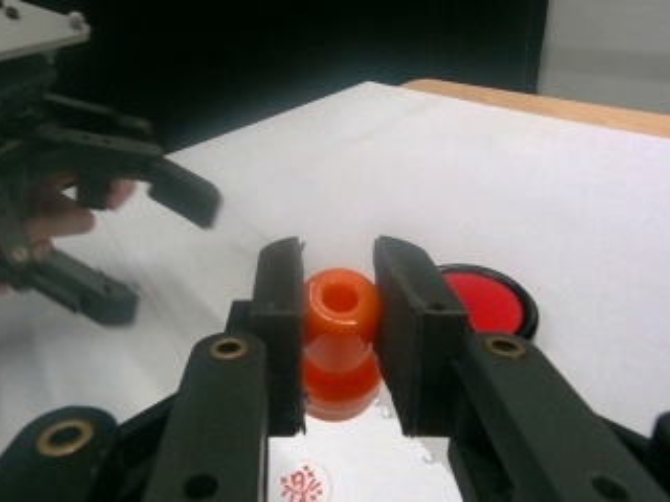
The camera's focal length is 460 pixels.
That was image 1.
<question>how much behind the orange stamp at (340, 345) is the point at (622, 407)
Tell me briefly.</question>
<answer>My estimate is 9.8 centimetres.</answer>
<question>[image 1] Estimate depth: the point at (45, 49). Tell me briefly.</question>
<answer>Depth: 17.2 centimetres.</answer>
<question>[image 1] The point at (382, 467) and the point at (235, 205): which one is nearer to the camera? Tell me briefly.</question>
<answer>The point at (382, 467) sits closer.</answer>
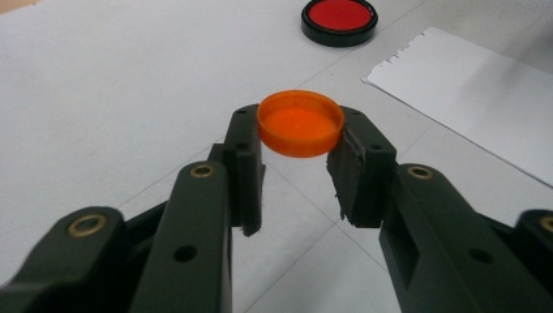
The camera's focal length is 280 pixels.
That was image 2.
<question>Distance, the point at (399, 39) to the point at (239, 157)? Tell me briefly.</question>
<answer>23.6 centimetres or so.</answer>
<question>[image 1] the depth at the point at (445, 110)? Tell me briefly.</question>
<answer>Somewhere near 49.5 centimetres.</answer>
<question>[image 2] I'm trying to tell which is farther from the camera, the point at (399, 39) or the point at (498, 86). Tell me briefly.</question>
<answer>The point at (399, 39).</answer>
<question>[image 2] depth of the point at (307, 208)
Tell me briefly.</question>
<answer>Approximately 16.2 centimetres.</answer>
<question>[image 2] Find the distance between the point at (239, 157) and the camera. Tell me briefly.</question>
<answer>It's about 8.1 centimetres away.</answer>
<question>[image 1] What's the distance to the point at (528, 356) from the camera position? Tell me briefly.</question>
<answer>The point at (528, 356) sits about 7.0 centimetres away.</answer>
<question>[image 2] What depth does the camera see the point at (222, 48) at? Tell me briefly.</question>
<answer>I'd say 25.3 centimetres.</answer>
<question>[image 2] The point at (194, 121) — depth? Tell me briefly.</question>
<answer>About 20.3 centimetres from the camera.</answer>
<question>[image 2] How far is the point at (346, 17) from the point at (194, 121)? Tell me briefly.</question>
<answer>~16.6 centimetres</answer>
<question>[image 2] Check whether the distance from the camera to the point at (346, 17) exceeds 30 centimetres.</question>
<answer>nope</answer>
